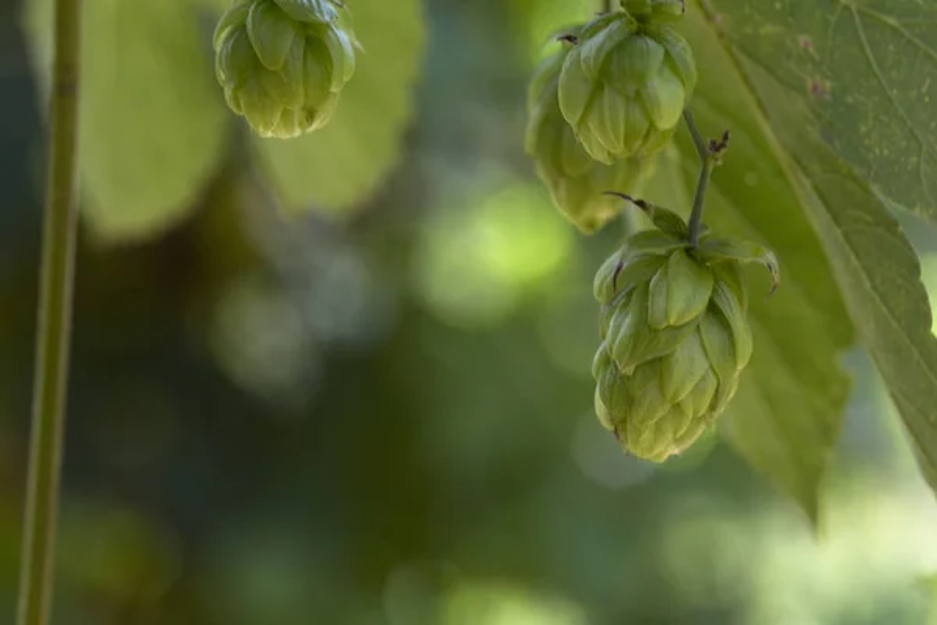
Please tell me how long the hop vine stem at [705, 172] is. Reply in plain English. In real life, the hop vine stem at [705, 172] is about 0.8 inches long.
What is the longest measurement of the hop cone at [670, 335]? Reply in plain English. End to end, the hop cone at [670, 335] spans about 1.5 inches.
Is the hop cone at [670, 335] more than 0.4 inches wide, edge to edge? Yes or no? Yes.
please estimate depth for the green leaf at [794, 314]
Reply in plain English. The estimated depth of the green leaf at [794, 314] from the camera is 13.3 inches.
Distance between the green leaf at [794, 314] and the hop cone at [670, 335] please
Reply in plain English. Between the green leaf at [794, 314] and the hop cone at [670, 335], the distance is 2.6 inches.
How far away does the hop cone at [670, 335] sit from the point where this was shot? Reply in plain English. The camera depth at the hop cone at [670, 335] is 11.0 inches.
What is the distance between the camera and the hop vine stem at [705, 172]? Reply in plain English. The camera depth at the hop vine stem at [705, 172] is 11.1 inches.
